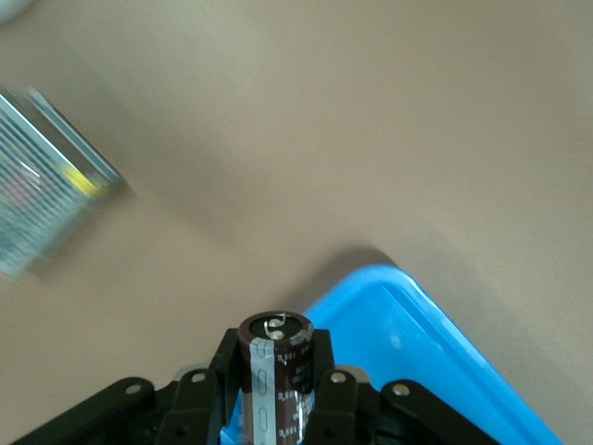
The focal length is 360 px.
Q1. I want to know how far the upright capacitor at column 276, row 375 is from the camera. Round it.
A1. approximately 13 cm

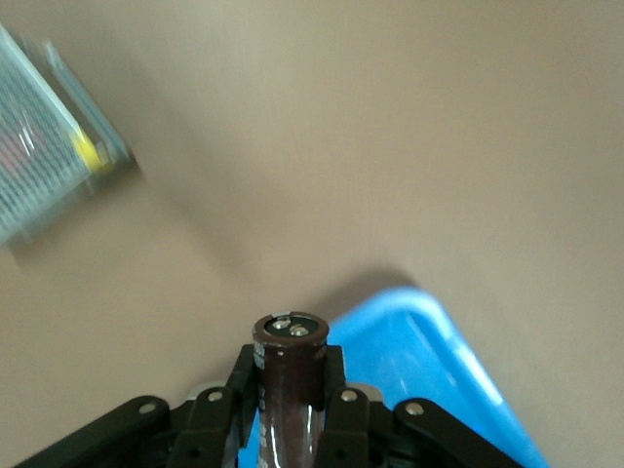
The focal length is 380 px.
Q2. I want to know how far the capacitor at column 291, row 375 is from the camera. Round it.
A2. approximately 13 cm

